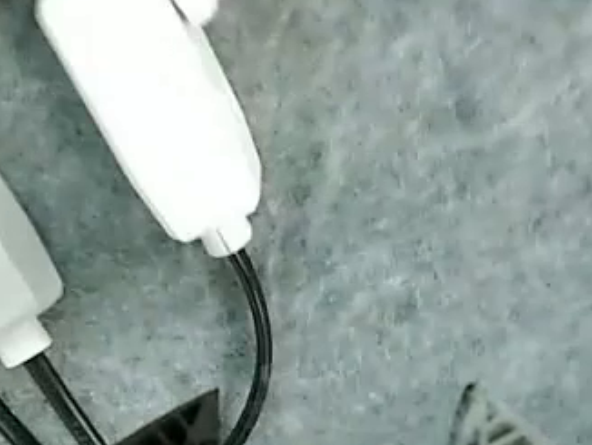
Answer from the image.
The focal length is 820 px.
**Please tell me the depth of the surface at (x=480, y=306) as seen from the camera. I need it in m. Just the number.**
0.174

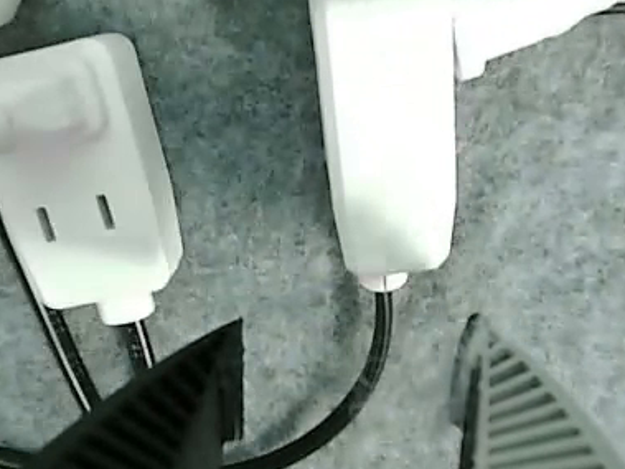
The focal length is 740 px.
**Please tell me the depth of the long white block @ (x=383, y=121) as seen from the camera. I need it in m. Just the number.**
0.117

